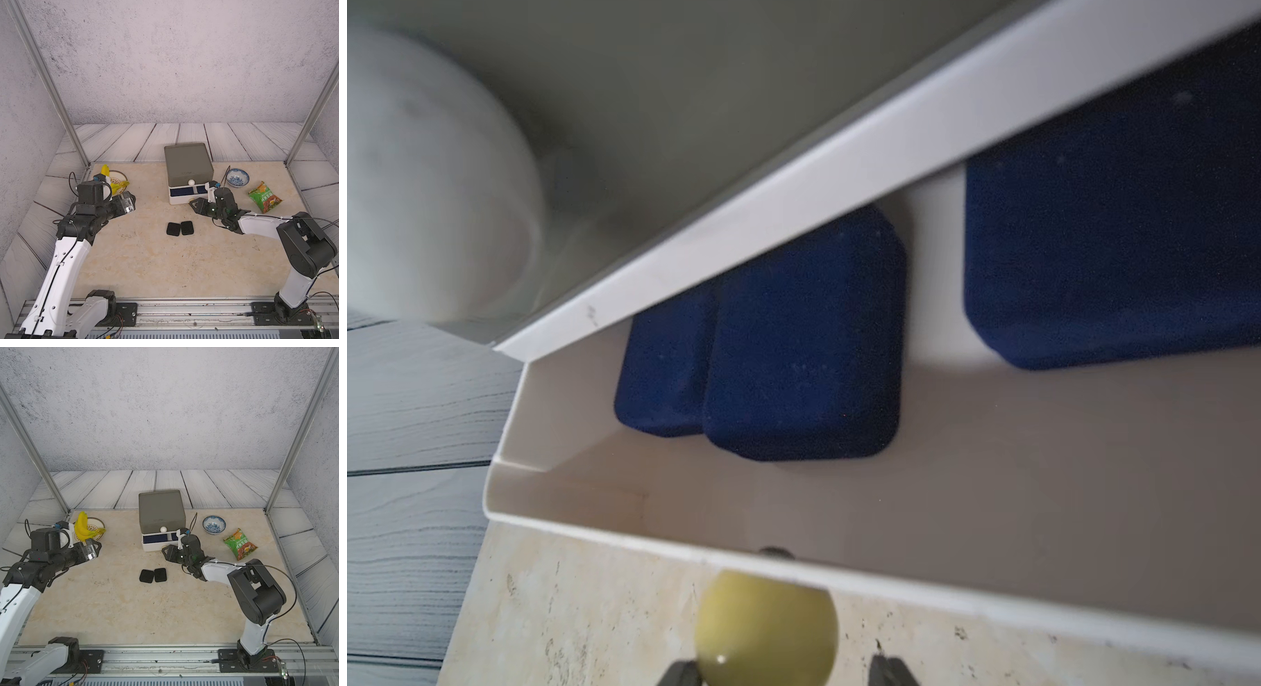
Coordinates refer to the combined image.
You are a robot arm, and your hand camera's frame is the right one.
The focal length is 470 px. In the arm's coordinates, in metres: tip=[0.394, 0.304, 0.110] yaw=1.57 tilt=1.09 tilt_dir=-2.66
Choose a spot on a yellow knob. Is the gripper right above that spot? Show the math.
Yellow knob: pixel (765, 653)
Going straight down, the gripper lands at: (790, 663)
Offset right in the image ≈ 0.008 m (as if seen from straight overhead; perspective puts the point's pixel left of the landing spot)
Offset up in the image ≈ 0.002 m
Image right, in the arm's axes = (cos(yaw), sin(yaw)) = (cos(1.57), sin(1.57)) = (0.001, 1.000)
Image up, in the arm's axes = (-sin(yaw), cos(yaw)) = (-1.000, 0.001)
Move = offset right × image right + offset up × image up = 0.008 × (0.001, 1.000) + 0.002 × (-1.000, 0.001) = (-0.002, 0.008) m
Goal = tip + move = (0.394, 0.304) + (-0.002, 0.008) = (0.392, 0.312) m
Distance to move = √((-0.002)² + 0.008²) = 0.008 m
Lined up (within 0.02 m)? 0.008 < 0.02, so yes
